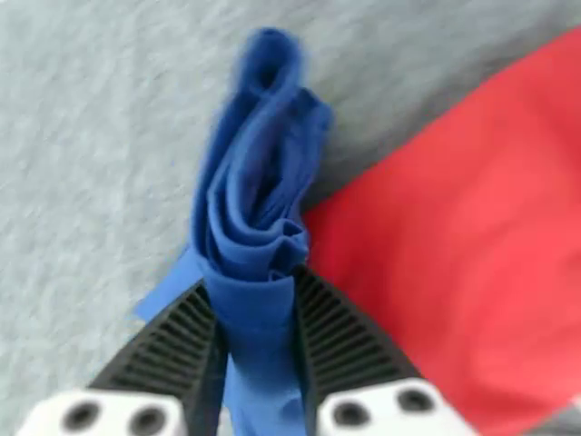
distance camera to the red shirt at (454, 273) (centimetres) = 18
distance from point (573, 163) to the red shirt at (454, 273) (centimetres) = 6
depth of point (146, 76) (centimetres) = 26
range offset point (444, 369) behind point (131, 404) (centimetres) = 11
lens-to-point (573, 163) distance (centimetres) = 16
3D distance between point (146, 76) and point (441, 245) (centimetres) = 20
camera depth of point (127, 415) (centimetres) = 7
